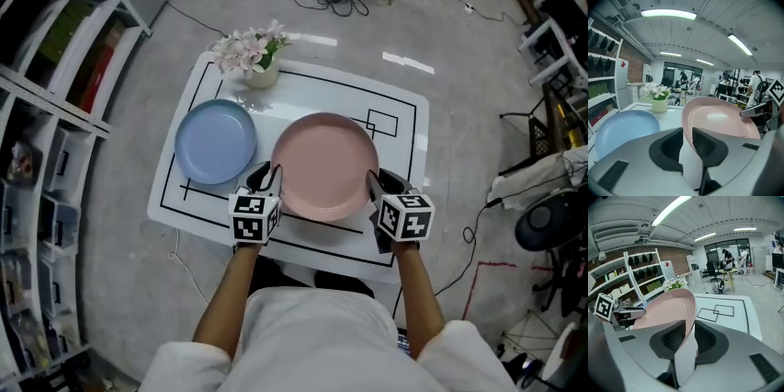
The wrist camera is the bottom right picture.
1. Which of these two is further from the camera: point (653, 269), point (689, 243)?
Point (689, 243).
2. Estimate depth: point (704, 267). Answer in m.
4.69 m.
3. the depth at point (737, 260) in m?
2.99 m.
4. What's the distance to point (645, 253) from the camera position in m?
1.35 m.
